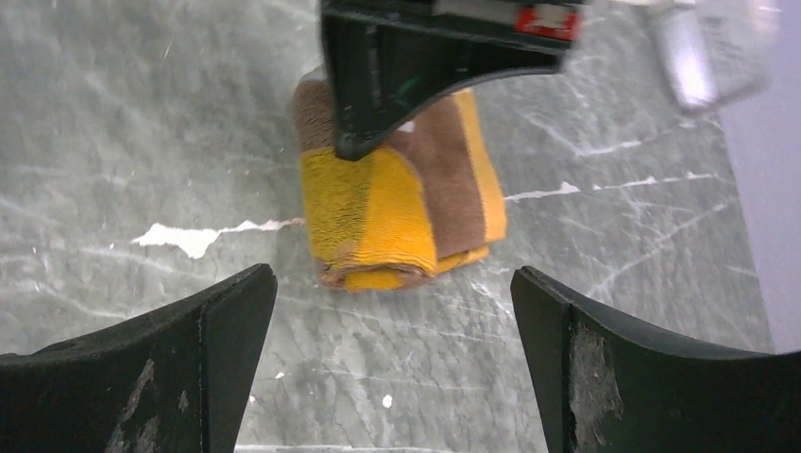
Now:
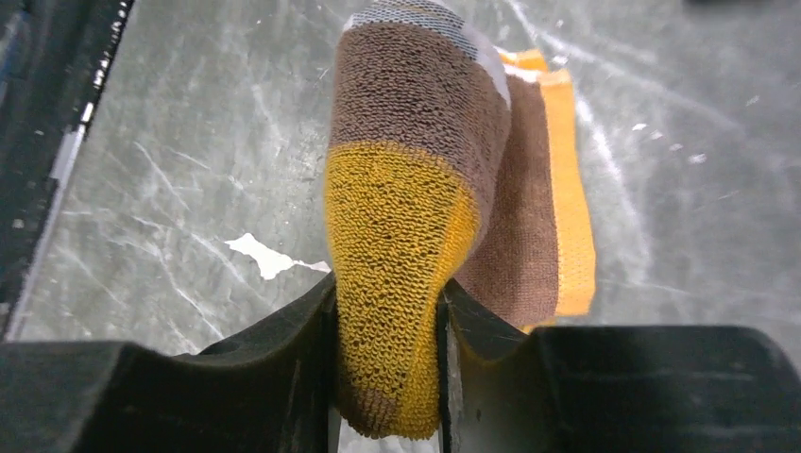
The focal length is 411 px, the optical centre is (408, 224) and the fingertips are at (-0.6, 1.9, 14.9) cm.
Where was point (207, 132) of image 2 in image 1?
[43, 134]
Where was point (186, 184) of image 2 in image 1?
[42, 199]
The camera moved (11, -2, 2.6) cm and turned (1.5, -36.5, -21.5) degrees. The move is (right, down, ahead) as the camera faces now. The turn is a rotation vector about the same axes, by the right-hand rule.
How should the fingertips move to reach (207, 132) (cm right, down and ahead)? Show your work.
In image 1: (43, 134)
Lens distortion: small
With the camera's turn undone = (43, 134) rotated by (-1.5, 36.5, 21.5) degrees = (407, 110)
Parallax in x = 407 - 207 = 200 px
Pixels from centre = 407 - 408 = -1 px
Depth = (focal length * move right - pixels from centre * move ahead) / parallax = (411 * 11 - (-1) * 2.6) / 200 = (4521 - (-2.6)) / 200 = 4523.6 / 200 = 22.6 cm
Right of the camera = (x - centre x) * depth / focal length = (207 - 408) * 22.6 / 411 = -11.1 cm
Down from the camera = (y - centre y) * depth / focal length = (132 - 224) * 22.6 / 411 = -5.1 cm
Offset = (right, down, depth) - fingertips = (-11.1, -5.1, 22.6) - (-0.6, 1.9, 14.9) = (-10.5, -7.0, 7.7) cm
Between the fingers? no
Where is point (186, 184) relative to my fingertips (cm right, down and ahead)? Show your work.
In image 1: (42, 199)
Lens distortion: small
With the camera's turn undone = (42, 199) rotated by (-1.5, 36.5, 21.5) degrees = (389, 157)
Parallax in x = 389 - 186 = 203 px
Pixels from centre = 389 - 408 = -19 px
Depth = (focal length * move right - pixels from centre * move ahead) / parallax = (411 * 11 - (-19) * 2.6) / 203 = (4521 - (-49.4)) / 203 = 4570.4 / 203 = 22.5 cm
Right of the camera = (x - centre x) * depth / focal length = (186 - 408) * 22.5 / 411 = -12.2 cm
Down from the camera = (y - centre y) * depth / focal length = (184 - 224) * 22.5 / 411 = -2.2 cm
Offset = (right, down, depth) - fingertips = (-12.2, -2.2, 22.5) - (-0.6, 1.9, 14.9) = (-11.6, -4.1, 7.6) cm
Between the fingers? no
